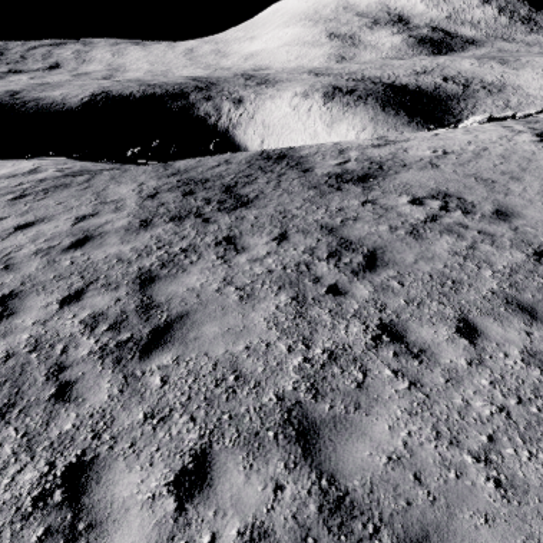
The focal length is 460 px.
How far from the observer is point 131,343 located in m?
6.01

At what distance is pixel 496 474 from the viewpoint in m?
4.21

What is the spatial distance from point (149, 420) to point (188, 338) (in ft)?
4.95

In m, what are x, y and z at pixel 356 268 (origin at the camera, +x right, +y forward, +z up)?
(1.45, 8.02, 0.06)

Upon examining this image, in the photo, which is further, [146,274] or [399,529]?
[146,274]

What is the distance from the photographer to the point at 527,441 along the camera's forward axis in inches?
180

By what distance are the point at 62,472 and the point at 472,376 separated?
4442mm

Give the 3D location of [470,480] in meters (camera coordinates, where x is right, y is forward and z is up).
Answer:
(1.73, 4.16, -1.82)

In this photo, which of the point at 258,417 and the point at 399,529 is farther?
the point at 258,417

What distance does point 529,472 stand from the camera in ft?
13.9

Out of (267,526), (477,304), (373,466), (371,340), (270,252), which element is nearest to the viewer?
(267,526)

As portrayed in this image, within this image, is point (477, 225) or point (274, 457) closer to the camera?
point (274, 457)

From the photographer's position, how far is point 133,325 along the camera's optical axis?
638 centimetres

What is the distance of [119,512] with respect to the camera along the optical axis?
379cm

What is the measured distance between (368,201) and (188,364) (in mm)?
7429

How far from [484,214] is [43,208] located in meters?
10.6

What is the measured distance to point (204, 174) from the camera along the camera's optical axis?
14.3 meters

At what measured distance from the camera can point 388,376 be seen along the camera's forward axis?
5.43m

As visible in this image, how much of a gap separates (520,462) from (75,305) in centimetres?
597

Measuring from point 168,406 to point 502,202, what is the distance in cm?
973

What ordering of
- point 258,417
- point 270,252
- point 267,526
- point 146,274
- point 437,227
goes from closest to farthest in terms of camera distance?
point 267,526 < point 258,417 < point 146,274 < point 270,252 < point 437,227

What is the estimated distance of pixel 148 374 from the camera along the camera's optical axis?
5.41 metres

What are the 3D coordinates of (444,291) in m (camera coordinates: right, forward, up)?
(2.68, 7.27, -0.30)
